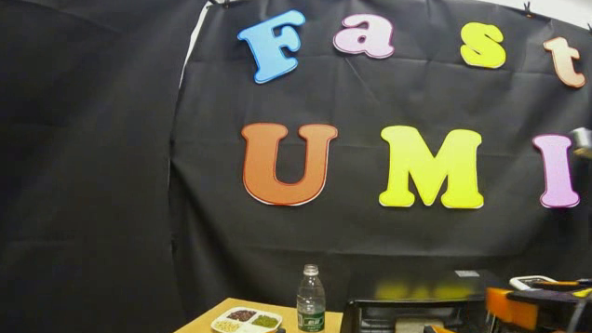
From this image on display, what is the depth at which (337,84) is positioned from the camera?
975 millimetres

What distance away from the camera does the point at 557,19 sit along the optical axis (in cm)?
77.3

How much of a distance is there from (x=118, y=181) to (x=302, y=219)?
0.592 meters

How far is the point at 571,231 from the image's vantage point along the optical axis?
629mm

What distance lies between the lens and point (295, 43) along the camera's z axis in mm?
1038

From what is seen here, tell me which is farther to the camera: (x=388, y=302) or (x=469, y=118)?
(x=469, y=118)

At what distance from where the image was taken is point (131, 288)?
2.476 feet

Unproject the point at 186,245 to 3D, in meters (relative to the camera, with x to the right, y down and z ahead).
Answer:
(-0.387, 0.287, 0.943)

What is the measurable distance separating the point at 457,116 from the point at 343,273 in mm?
684

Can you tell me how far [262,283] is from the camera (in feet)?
2.855

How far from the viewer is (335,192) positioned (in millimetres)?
888

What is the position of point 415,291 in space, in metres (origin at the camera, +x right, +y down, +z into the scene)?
(0.191, 0.233, 0.418)

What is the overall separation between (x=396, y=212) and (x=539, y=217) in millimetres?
477

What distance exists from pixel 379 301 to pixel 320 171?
0.569 m

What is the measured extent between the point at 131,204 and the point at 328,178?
624 millimetres

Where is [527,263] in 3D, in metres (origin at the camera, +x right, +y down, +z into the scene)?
(0.701, 0.326, 0.661)

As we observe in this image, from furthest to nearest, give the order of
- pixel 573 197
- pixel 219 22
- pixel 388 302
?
pixel 219 22
pixel 573 197
pixel 388 302

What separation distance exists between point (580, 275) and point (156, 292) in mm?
1437

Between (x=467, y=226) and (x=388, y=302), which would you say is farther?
(x=467, y=226)

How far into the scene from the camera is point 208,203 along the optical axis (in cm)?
94.7

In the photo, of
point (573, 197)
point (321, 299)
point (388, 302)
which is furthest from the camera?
point (573, 197)

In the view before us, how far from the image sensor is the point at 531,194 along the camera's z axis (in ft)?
2.339
